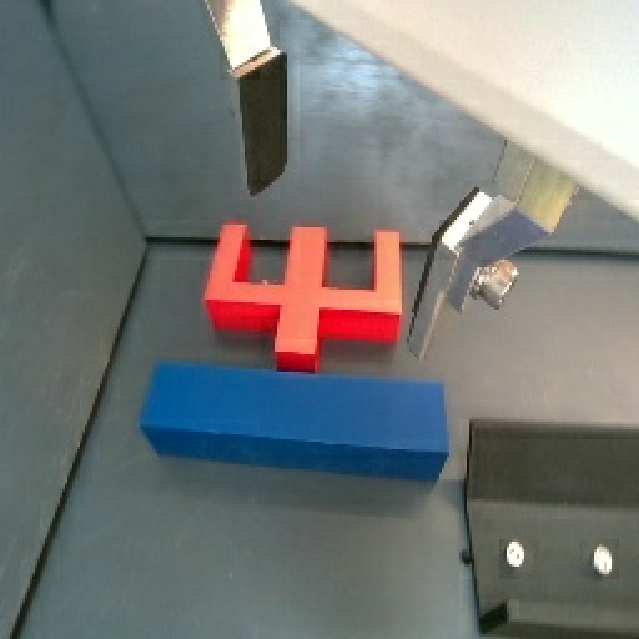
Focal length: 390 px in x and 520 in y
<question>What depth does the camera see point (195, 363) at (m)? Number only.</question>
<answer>0.319</answer>
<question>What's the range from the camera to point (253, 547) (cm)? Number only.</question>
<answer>25.2</answer>
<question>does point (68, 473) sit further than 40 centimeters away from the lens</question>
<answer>No</answer>
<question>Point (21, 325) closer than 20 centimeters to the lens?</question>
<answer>No</answer>
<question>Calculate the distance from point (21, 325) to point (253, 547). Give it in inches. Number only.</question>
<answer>7.9</answer>
